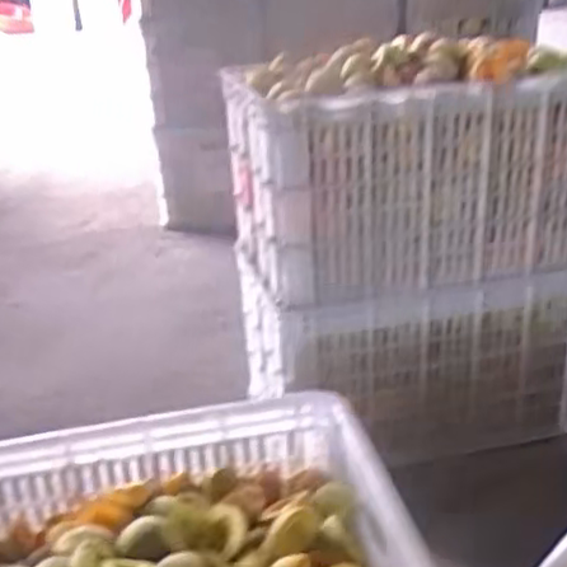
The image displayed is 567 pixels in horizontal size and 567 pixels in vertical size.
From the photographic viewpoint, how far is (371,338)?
121.9 cm

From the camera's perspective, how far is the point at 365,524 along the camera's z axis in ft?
2.639

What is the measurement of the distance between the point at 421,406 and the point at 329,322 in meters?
0.242

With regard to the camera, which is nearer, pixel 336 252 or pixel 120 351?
pixel 336 252

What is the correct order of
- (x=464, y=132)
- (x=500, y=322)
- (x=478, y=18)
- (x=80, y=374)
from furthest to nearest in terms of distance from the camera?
(x=478, y=18) → (x=80, y=374) → (x=500, y=322) → (x=464, y=132)

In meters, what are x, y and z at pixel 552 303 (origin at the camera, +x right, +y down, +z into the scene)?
(0.422, 0.031, 1.282)

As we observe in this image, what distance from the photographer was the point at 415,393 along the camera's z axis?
130.5cm

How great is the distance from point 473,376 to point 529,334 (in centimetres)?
11.0

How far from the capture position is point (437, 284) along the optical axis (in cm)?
122.3

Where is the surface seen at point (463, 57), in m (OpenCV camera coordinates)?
(0.257, -0.321, 1.194)

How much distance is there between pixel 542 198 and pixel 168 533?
764 mm

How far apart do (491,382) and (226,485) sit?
57.9cm

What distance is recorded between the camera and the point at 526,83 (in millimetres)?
1134

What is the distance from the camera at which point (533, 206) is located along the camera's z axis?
4.007ft

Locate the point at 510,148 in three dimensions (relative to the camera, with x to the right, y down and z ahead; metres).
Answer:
(0.320, -0.190, 1.167)

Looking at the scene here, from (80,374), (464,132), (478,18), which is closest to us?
(464,132)

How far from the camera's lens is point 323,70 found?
118.5 cm

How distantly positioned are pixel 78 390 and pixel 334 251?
3.157 feet

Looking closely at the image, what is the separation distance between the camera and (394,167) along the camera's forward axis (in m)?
1.152

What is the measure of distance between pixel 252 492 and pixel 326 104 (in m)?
0.510

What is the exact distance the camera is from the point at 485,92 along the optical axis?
113.1 centimetres

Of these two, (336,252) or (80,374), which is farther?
(80,374)

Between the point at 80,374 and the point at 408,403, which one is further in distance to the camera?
the point at 80,374
